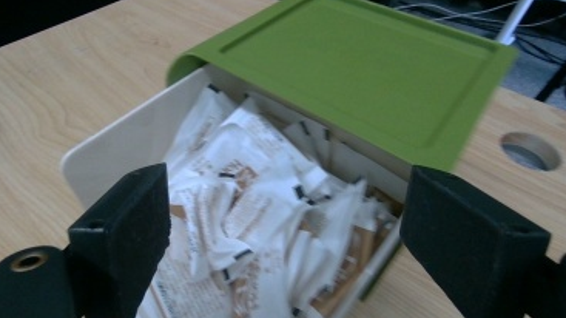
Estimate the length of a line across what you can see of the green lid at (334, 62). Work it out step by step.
Real size ≈ 13.8 cm
Opposite edges: (231, 28), (481, 112)
Size in the image = √((481 − 231)² + (112 − 28)²) = 264 px
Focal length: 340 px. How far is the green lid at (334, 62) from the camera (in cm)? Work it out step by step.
Distance from the camera = focal length × real size ÷ size in the image = 340 × 13.8 ÷ 264 = 17.8 cm
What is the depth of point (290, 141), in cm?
20.6
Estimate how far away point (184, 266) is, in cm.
16.9
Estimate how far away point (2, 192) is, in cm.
27.7
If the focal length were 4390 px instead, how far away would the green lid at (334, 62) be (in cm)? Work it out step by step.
Distance from the camera = focal length × real size ÷ size in the image = 4390 × 13.8 ÷ 264 = 229.5 cm
